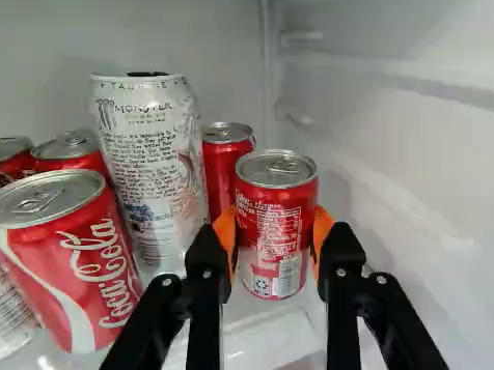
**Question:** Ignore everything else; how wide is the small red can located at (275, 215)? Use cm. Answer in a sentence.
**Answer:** The small red can located at (275, 215) has a width of 5.0 cm.

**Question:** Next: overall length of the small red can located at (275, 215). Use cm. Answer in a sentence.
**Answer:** Tip to tip, the small red can located at (275, 215) measures about 10.9 cm.

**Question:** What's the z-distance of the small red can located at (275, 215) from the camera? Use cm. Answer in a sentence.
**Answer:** From the viewpoint of this photo, the small red can located at (275, 215) is 14.8 cm away.

